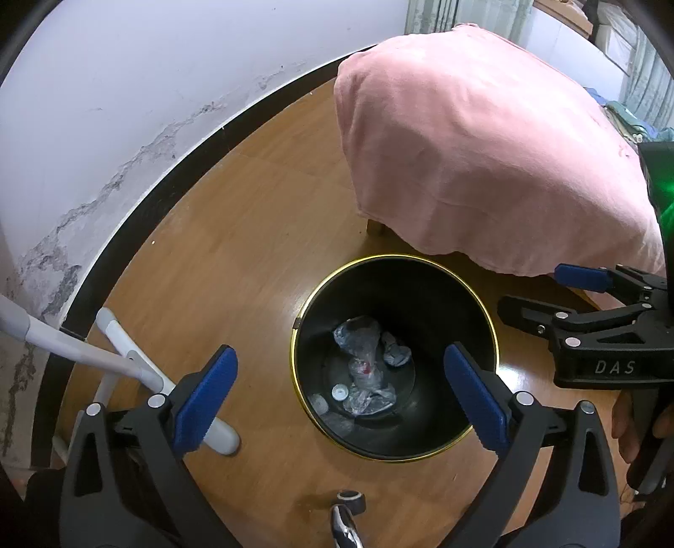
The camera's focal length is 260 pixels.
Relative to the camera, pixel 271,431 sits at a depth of 41.6 cm.
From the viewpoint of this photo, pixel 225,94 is 62.4 cm away.
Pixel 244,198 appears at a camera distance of 67.1 cm.
